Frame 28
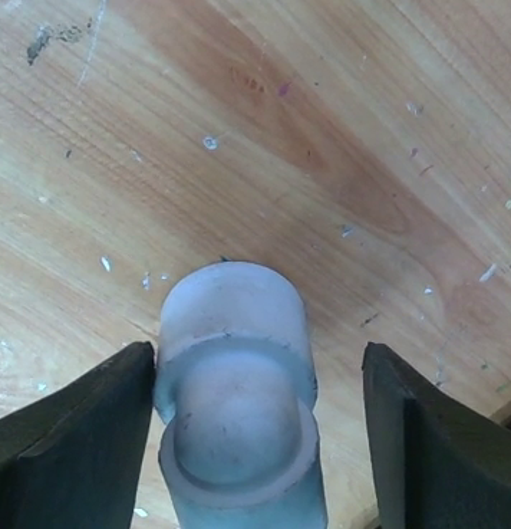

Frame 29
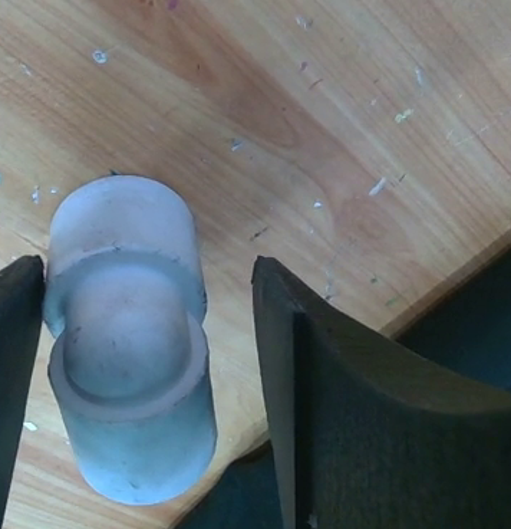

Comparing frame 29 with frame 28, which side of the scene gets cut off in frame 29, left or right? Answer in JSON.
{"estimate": "left"}

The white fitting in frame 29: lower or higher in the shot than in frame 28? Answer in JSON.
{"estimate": "higher"}

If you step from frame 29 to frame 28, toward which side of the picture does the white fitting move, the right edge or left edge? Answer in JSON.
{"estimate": "right edge"}

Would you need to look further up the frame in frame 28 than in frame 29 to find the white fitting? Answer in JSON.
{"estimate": "no"}

